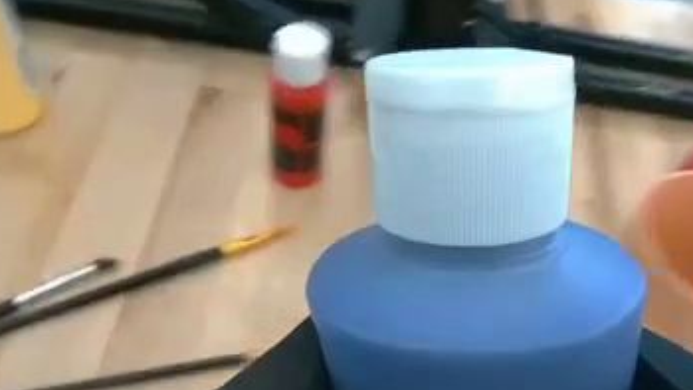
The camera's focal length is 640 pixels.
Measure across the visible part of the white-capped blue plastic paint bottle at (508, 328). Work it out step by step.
Physical span ≈ 4.2 cm
Edges: (315, 328), (640, 328)
Span in the image = 640 - 315 = 325 px
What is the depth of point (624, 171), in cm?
46.7
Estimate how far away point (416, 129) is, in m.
0.076
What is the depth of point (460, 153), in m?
0.076
